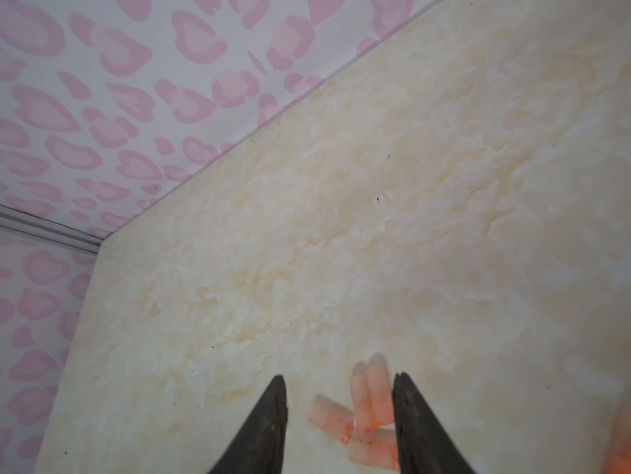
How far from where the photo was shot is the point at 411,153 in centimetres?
26.2

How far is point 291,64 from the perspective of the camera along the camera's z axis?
39.9 centimetres

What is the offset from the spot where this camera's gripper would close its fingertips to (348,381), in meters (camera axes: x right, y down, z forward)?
(0.022, 0.062, 0.127)

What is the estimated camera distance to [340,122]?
338 mm

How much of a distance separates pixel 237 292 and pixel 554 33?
40.4 cm

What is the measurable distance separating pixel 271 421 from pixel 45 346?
29.64 inches

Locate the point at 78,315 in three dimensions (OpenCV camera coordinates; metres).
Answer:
(-0.526, 0.164, 0.641)

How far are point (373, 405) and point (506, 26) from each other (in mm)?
351

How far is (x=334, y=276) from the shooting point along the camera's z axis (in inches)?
10.37

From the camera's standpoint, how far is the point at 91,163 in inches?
20.28

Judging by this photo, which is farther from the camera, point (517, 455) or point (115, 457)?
point (115, 457)

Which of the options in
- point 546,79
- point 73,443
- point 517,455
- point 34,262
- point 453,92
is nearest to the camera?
point 517,455

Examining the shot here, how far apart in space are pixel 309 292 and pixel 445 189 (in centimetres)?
15.9

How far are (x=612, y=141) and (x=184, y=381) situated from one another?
0.46 metres

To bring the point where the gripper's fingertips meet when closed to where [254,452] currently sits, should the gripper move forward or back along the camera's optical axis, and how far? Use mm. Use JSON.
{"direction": "back", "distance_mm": 31}

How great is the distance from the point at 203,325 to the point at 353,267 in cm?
21.6

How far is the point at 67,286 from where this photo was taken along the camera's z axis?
644 millimetres

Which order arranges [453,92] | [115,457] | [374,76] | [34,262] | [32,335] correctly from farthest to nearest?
[34,262], [32,335], [115,457], [374,76], [453,92]

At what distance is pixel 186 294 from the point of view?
1.294 ft

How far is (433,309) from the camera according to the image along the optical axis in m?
0.20

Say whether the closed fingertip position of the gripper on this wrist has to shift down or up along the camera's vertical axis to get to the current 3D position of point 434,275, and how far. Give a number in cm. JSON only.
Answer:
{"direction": "up", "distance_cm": 2.1}

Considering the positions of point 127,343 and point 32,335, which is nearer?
point 127,343

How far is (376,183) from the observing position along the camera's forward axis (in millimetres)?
273

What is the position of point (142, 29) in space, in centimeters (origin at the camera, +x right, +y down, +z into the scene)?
(-21.5, -24.5, 35.5)

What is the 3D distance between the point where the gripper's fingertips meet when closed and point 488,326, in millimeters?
142

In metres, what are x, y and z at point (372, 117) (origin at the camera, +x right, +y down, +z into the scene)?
(0.069, -0.132, 0.309)
